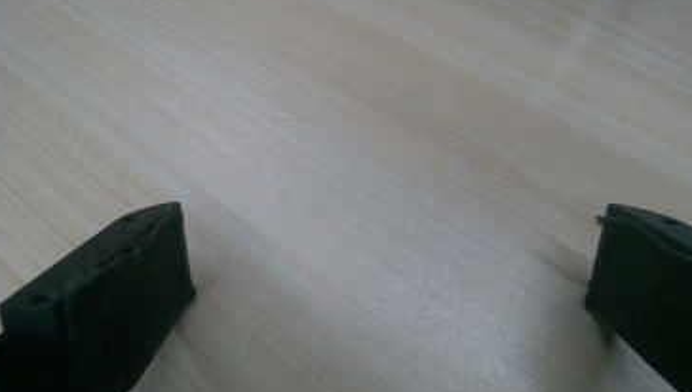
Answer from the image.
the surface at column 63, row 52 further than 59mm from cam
Yes
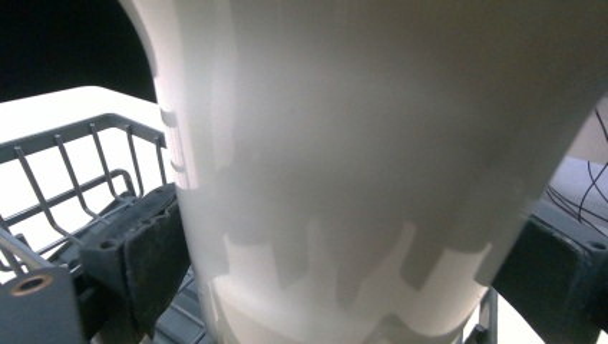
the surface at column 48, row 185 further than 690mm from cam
No
